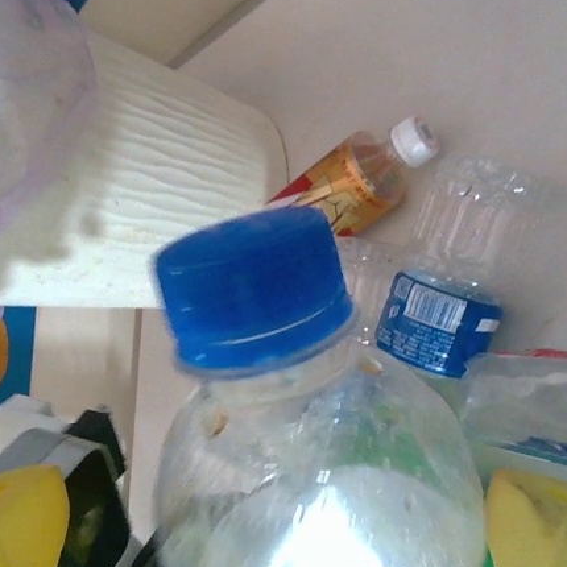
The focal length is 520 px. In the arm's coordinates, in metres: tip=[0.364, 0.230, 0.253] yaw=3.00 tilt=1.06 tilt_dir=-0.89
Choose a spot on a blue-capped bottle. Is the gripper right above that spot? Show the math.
Blue-capped bottle: pixel (319, 495)
Where the gripper would land: (276, 492)
Gap right in the picture ≈ 0.009 m
Gap up in the picture ≈ 0.000 m
Picture right, in the arm's axes = (cos(yaw), sin(yaw)) = (cos(3.00), sin(3.00)) = (-0.990, 0.141)
Picture up, in the arm's axes = (-sin(yaw), cos(yaw)) = (-0.141, -0.990)
Move = gap right × picture right + gap up × picture up = 0.009 × (-0.990, 0.141) + 0.000 × (-0.141, -0.990) = (-0.009, 0.001) m
New position = tip + move = (0.364, 0.230) + (-0.009, 0.001) = (0.355, 0.231) m
Length of the move = √((-0.009)² + 0.001²) = 0.009 m
Lined up (within 0.02 m)? 0.009 < 0.02, so yes
